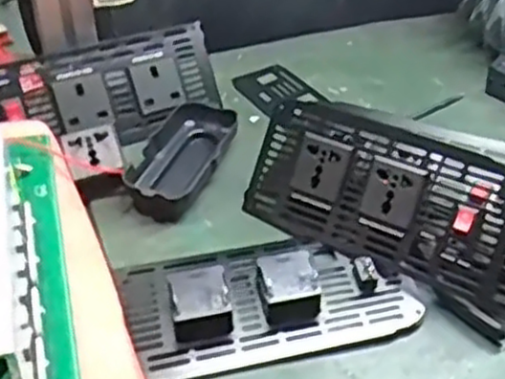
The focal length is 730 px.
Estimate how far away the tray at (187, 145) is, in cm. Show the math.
Endpoints: (226, 109), (147, 196)
Real size ≈ 9.0 cm
Size in pixels = sqrt((226 - 147)^2 + (196 - 109)^2) = 118 px
Depth = focal length * real size / size in pixels = 730 * 9.0 / 118 = 55.7 cm
